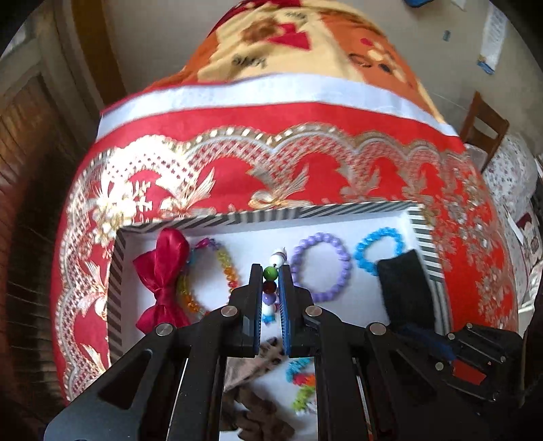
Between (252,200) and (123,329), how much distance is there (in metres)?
0.19

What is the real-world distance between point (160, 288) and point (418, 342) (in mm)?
207

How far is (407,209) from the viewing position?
217mm

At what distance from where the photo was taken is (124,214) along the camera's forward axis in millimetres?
211

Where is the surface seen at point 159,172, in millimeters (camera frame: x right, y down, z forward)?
(-129, -59, 219)

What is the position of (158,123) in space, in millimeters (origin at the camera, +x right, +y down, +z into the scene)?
(-144, -129, 224)

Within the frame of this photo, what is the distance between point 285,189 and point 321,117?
111 mm

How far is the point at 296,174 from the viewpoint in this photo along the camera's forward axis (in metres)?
0.23

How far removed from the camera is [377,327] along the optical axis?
64 mm

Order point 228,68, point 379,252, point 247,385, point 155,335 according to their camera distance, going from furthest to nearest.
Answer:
point 228,68 > point 379,252 > point 247,385 > point 155,335

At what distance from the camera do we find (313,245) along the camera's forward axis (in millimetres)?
209

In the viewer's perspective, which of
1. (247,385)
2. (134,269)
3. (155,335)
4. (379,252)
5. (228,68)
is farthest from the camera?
(228,68)

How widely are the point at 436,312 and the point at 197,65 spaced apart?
0.48 meters

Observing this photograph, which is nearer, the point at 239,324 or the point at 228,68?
the point at 239,324

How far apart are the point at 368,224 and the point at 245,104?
0.21 m

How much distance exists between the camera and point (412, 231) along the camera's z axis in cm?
21.0

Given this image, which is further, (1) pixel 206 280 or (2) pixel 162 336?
(1) pixel 206 280

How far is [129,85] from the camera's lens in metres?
0.42

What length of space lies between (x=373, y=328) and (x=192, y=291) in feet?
0.53

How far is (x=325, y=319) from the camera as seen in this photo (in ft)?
0.24

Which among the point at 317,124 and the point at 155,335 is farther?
the point at 317,124

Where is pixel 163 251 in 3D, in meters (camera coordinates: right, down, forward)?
(-0.090, 0.025, 0.164)

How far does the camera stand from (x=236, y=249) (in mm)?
202
